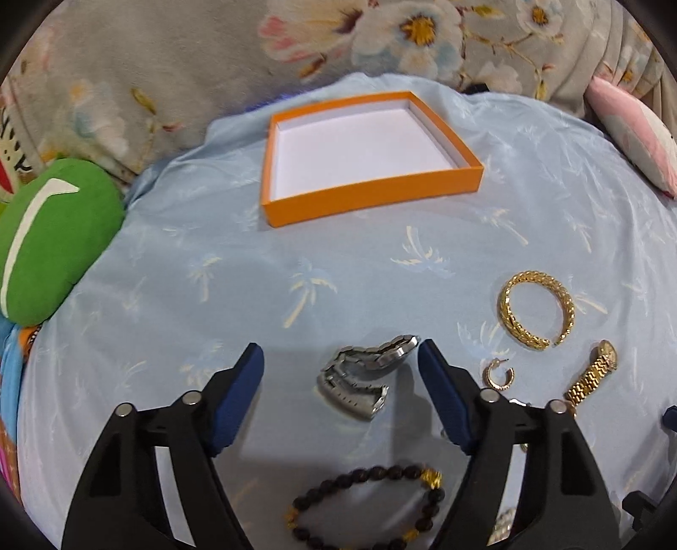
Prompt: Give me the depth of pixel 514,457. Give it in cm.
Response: 8.4cm

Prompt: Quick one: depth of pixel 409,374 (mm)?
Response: 128mm

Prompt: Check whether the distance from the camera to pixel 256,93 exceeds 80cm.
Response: Nope

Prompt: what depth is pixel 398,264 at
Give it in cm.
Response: 18.0cm

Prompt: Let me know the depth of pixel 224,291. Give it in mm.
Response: 188mm

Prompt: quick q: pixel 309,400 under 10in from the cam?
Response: Yep

